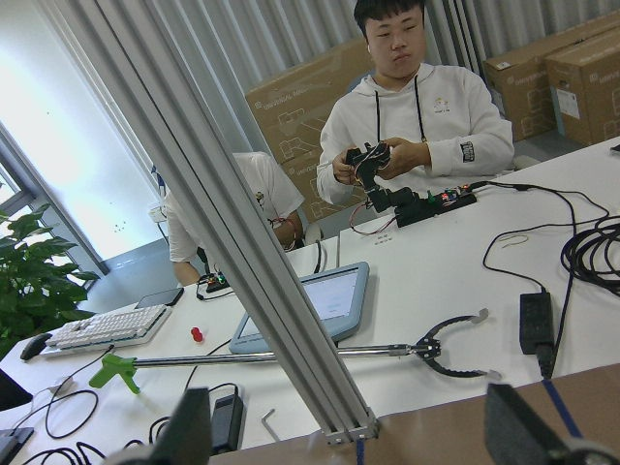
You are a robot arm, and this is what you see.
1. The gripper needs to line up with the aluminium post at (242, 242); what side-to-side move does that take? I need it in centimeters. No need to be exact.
left 8
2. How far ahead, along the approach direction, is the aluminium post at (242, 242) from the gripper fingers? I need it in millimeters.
278
